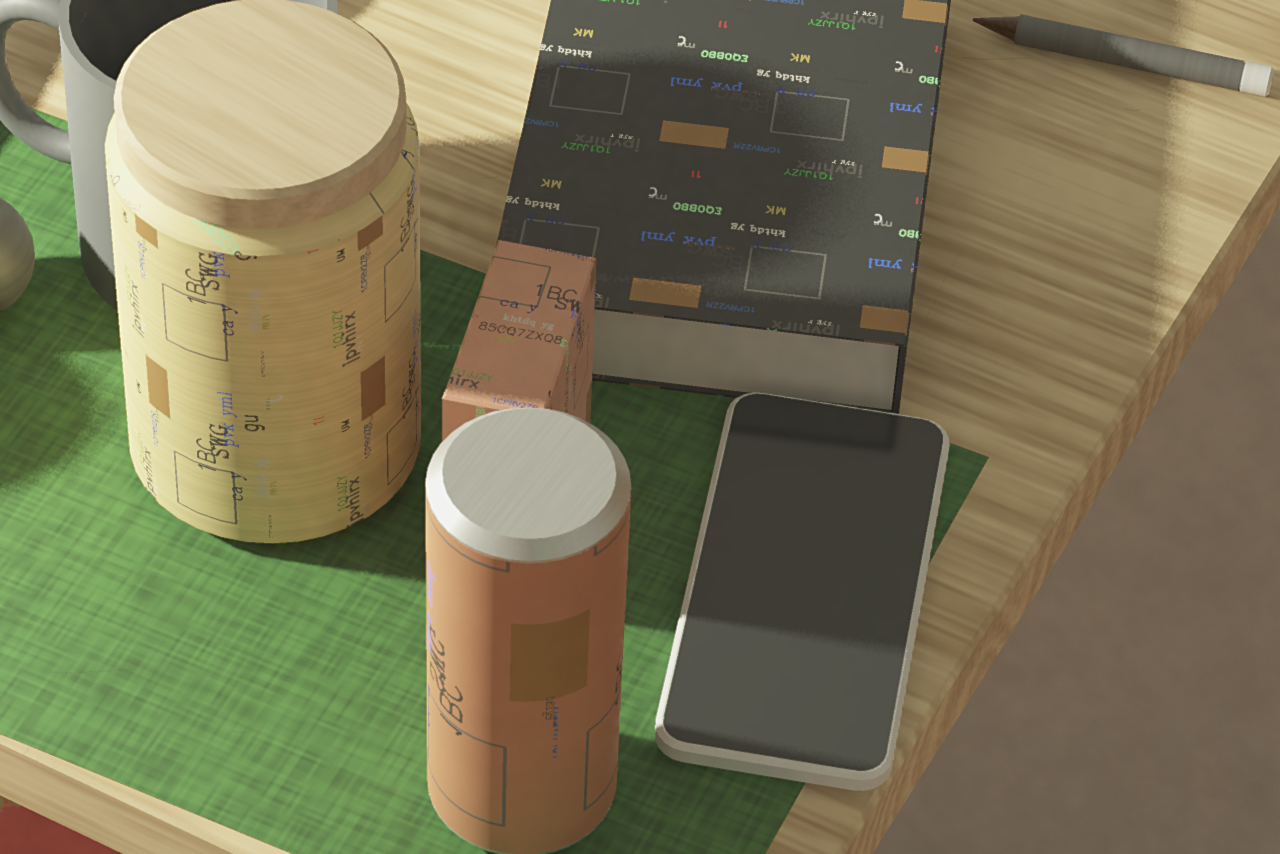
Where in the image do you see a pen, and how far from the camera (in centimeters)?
(1133, 53), 138.5 centimeters

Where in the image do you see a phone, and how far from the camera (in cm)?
(804, 593), 122.4 cm

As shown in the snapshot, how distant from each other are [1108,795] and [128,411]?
3.348ft

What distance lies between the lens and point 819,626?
3.987 ft

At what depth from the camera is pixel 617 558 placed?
1.09 m

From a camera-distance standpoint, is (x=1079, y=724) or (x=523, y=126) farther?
(x=1079, y=724)

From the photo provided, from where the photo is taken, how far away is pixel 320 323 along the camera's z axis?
1169mm

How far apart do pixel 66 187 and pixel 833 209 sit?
0.25 meters

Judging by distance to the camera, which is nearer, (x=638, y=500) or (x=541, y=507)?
(x=541, y=507)

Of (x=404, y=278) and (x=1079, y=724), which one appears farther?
(x=1079, y=724)

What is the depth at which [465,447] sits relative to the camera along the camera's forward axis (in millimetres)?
1088

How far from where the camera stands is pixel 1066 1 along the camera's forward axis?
4.640ft

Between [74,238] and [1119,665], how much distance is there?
0.89m

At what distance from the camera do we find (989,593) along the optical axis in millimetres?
1237

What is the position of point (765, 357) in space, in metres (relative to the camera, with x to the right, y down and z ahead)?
(0.038, -0.021, 1.274)

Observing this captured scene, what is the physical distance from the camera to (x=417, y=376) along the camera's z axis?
4.046 ft

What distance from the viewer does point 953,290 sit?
132.1 centimetres

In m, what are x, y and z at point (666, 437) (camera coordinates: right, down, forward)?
(0.008, 0.003, 1.274)

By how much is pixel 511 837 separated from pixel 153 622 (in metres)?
0.14
